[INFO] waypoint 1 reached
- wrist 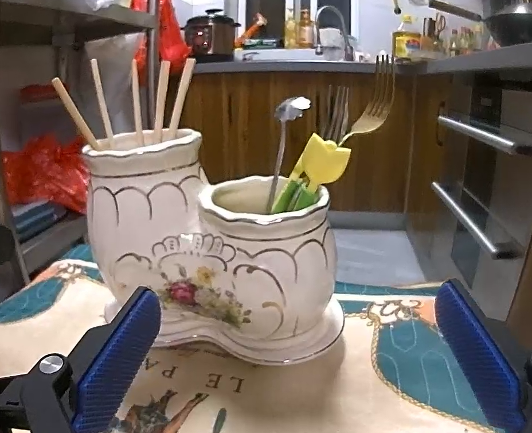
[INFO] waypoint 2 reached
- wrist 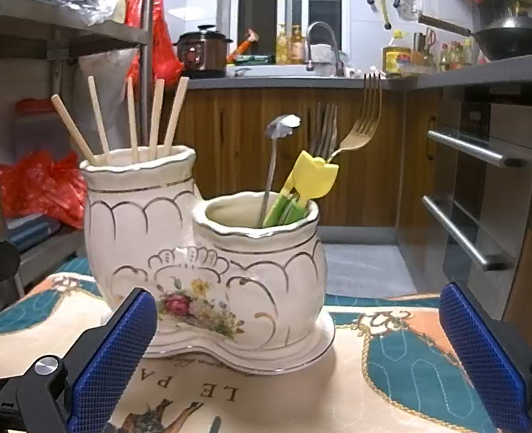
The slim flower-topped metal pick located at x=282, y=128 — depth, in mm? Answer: 251 millimeters
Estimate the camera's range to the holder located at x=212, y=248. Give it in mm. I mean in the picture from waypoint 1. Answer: 205 millimeters
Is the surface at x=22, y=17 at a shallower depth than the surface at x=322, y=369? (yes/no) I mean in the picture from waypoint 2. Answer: no
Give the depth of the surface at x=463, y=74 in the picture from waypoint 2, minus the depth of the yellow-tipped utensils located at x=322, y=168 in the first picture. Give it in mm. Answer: 516 millimeters
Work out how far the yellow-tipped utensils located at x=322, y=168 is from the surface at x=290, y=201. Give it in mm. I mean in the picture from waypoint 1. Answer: 54 millimeters
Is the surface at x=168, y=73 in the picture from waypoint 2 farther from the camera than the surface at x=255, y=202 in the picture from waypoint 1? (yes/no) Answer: yes
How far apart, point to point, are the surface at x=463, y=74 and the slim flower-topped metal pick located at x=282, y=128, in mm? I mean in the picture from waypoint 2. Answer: 701 millimeters
